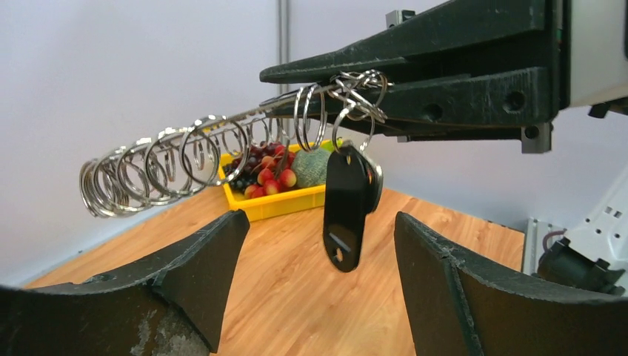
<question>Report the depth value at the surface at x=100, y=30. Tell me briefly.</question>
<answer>0.54 m from the camera.</answer>
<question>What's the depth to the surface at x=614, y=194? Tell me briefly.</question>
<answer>About 0.40 m.</answer>
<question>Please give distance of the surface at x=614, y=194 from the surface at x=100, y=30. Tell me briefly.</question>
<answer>approx 0.81 m</answer>
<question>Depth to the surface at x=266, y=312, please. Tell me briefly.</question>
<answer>I'd say 0.50 m.</answer>
